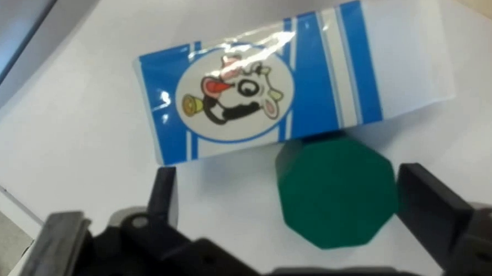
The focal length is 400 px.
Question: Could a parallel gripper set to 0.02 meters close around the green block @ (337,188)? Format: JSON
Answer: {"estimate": false}

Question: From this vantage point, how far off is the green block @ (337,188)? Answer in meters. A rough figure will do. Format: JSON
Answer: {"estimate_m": 0.13}

